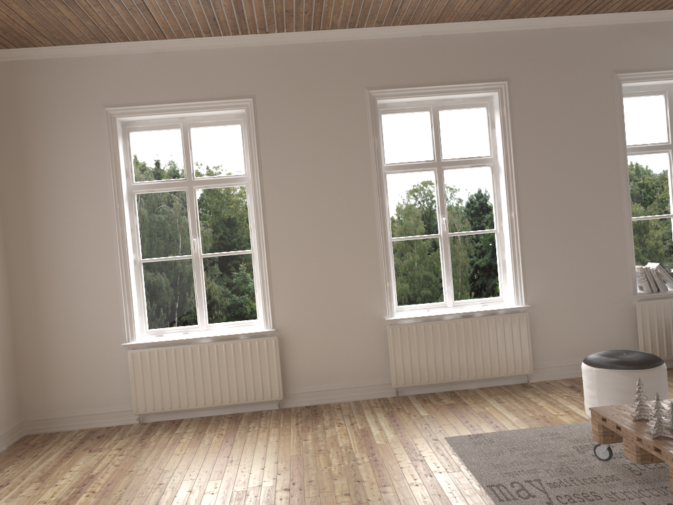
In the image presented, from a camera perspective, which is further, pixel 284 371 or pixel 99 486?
pixel 284 371

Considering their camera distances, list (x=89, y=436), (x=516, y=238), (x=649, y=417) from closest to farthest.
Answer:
(x=649, y=417), (x=89, y=436), (x=516, y=238)

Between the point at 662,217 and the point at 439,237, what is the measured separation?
2.07 m

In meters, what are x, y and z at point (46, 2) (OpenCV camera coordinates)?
(-1.92, -1.65, 3.86)

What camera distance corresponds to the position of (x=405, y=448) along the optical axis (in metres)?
3.72

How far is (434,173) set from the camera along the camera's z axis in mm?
5151

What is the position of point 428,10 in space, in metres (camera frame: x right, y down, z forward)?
(0.72, -1.89, 4.55)

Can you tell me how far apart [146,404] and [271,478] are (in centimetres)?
175

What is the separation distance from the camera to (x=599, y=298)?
5078 millimetres

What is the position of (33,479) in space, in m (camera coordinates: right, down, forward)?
(-1.93, 1.45, 3.72)

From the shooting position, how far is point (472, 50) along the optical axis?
16.3 feet

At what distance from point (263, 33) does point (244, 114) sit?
2.24 feet

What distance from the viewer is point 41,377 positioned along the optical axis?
4.75m

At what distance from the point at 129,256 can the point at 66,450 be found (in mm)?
1556

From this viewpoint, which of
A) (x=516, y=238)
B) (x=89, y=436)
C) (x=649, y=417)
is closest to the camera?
(x=649, y=417)

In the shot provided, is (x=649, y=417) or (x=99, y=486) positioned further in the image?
(x=99, y=486)

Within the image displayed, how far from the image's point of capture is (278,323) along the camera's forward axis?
192 inches

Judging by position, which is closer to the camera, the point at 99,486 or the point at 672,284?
the point at 99,486

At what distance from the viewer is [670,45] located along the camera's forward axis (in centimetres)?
509

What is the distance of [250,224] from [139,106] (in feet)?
4.32

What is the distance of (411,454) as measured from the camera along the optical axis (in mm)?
3607

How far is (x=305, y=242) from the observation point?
489 centimetres

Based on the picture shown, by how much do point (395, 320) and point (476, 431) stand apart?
1.23 m
